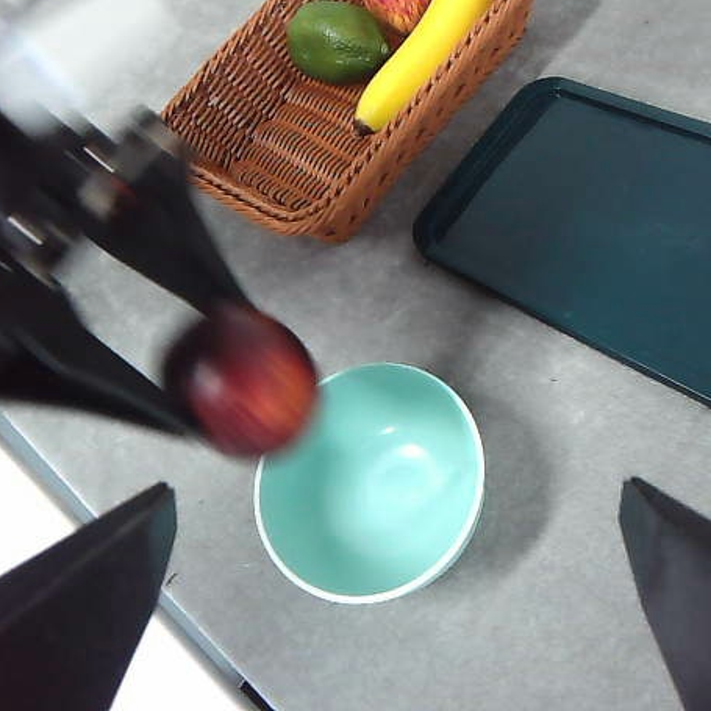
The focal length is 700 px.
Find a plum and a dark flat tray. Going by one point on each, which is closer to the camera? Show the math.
Plum: pixel (241, 382), depth ≈ 22.9 cm
Dark flat tray: pixel (668, 250), depth ≈ 40.8 cm
Compare the depths: 22.9 < 40.8
Closer: plum
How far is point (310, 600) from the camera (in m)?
0.383
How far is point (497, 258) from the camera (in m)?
0.443
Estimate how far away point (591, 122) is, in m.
0.469
